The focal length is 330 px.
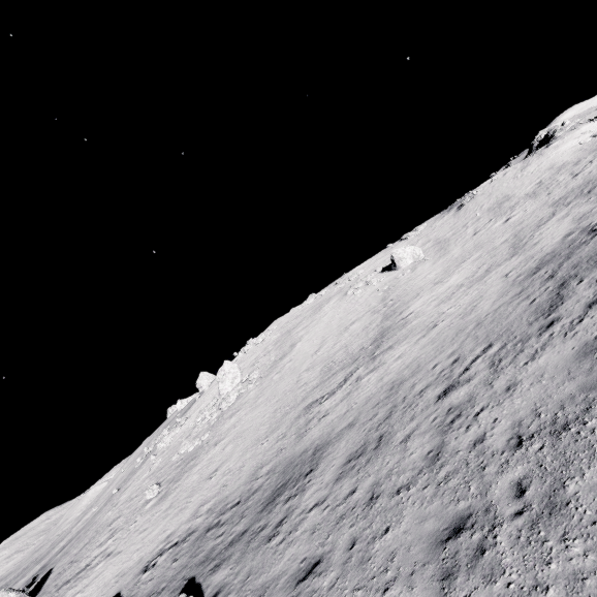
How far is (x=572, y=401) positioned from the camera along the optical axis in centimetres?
713

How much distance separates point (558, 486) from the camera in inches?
223

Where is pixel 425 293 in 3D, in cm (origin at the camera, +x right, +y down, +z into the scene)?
(953, -28, 2486)

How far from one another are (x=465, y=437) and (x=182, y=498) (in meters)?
20.0

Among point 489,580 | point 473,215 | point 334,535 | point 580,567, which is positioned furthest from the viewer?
point 473,215

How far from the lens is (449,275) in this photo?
24.8m

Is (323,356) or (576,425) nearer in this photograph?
(576,425)

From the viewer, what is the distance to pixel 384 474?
376 inches

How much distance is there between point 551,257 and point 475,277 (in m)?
5.42

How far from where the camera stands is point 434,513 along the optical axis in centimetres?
701

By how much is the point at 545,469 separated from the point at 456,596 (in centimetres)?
277

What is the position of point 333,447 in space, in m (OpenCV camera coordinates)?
(1.44, 6.24, 13.65)

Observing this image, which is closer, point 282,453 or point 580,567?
point 580,567

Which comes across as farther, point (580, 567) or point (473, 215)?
point (473, 215)

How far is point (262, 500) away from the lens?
13.9m

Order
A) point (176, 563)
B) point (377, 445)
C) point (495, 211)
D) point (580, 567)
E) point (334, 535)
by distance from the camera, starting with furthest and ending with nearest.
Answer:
point (495, 211), point (176, 563), point (377, 445), point (334, 535), point (580, 567)

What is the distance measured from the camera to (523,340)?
10837 millimetres

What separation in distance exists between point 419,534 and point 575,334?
6916 millimetres

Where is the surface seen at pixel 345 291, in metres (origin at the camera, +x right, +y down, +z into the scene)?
(5.92, -0.73, 41.58)

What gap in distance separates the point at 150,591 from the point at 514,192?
139 feet

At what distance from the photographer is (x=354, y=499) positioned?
948cm

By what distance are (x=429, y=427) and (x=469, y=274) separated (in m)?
15.2

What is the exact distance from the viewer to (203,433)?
3100 cm
